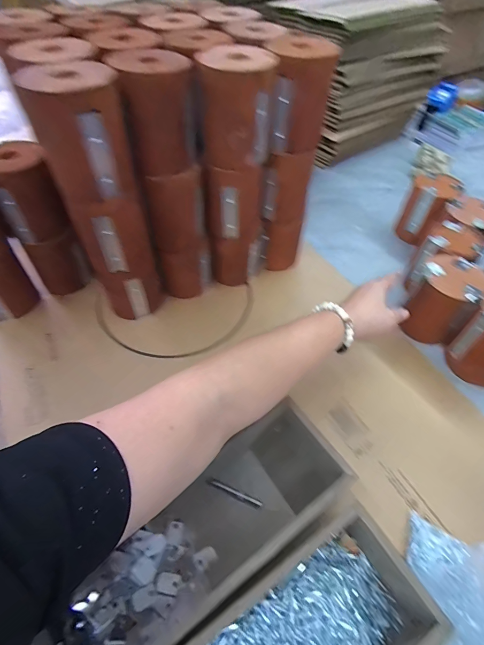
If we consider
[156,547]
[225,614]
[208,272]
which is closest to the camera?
[225,614]

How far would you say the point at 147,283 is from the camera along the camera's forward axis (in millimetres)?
480

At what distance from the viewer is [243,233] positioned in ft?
1.539

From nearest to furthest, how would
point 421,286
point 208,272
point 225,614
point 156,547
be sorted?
point 225,614 → point 156,547 → point 421,286 → point 208,272

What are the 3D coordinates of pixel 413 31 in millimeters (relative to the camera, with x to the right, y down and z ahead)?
(337, -573, 657)

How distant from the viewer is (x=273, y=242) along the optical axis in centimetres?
52.0

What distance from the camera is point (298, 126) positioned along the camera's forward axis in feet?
1.333

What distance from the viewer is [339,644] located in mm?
281

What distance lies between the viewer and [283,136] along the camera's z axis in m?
0.405

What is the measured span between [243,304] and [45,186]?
11.58 inches

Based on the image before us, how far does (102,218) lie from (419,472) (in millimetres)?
470

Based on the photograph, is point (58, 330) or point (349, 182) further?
point (349, 182)

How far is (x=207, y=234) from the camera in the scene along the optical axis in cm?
46.2

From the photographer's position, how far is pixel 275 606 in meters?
0.293

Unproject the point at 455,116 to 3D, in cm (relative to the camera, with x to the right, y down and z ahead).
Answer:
(52.3, -50.4, 82.6)

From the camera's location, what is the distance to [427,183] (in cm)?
55.7

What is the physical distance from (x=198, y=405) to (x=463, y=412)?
35.4cm

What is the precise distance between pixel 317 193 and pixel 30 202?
493mm

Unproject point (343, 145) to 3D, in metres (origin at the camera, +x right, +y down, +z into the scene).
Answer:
(0.220, -0.386, 0.735)

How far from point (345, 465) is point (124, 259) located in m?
0.333

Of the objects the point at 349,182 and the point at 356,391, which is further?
the point at 349,182

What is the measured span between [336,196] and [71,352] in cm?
55.5

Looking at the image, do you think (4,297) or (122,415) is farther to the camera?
(4,297)
